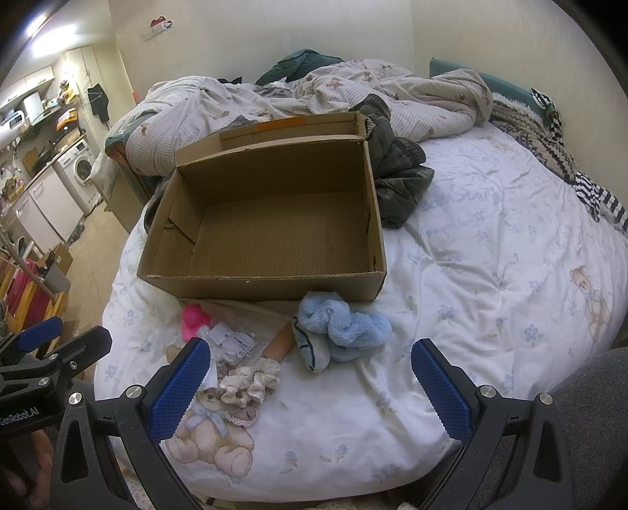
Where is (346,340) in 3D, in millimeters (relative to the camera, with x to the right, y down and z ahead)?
(30, 60, 205)

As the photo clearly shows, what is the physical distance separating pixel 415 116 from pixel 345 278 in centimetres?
57.5

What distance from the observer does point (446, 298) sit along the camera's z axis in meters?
0.27

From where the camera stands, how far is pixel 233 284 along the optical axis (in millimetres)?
236

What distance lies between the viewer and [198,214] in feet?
1.22

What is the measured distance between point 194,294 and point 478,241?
41.6cm

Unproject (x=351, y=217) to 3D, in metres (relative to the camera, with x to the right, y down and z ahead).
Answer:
(0.057, -0.080, 0.344)

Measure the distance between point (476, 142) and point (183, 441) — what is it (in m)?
0.95

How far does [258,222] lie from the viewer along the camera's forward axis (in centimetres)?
36.5

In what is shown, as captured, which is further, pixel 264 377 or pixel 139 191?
pixel 139 191

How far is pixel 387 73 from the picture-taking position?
3.154ft

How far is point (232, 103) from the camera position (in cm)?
68.0

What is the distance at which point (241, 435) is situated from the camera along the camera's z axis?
0.20m

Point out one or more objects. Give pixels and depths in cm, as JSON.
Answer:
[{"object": "tan cylinder", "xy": [280, 345], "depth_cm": 26.3}, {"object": "camouflage garment", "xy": [400, 179], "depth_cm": 32.5}, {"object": "rumpled checked duvet", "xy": [393, 90], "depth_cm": 68.8}, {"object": "beige scrunchie", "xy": [251, 379], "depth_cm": 22.0}, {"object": "fluffy blue cloth", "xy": [346, 326], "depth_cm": 20.6}, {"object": "pink rubber duck", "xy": [193, 318], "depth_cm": 26.6}]

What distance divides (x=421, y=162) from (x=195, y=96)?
2.618 feet

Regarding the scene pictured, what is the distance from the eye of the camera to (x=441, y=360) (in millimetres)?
83

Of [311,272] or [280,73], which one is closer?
[311,272]

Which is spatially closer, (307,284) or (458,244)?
(307,284)
